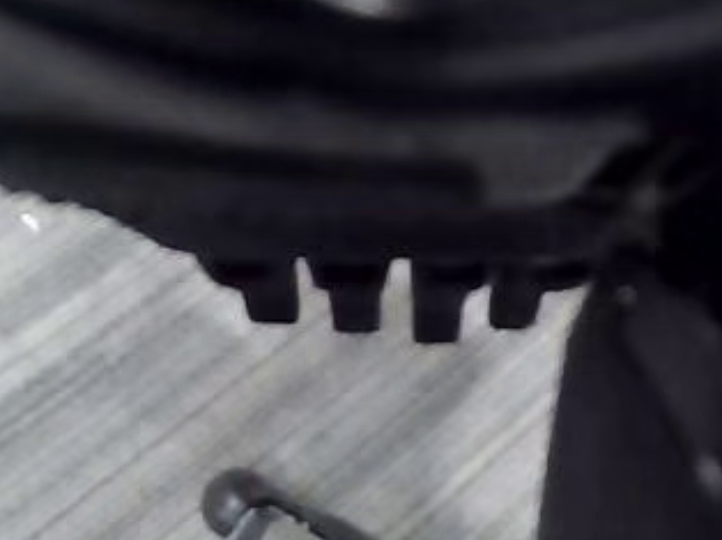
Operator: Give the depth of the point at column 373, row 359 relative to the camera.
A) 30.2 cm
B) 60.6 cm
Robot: B
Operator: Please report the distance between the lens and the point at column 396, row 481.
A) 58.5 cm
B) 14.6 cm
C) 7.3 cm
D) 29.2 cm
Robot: A
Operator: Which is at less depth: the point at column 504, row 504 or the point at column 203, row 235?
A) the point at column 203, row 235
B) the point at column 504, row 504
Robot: A
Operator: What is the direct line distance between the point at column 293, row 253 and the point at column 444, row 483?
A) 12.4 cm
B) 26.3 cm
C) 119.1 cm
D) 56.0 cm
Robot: D
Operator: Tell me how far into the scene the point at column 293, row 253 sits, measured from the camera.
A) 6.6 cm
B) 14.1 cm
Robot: A
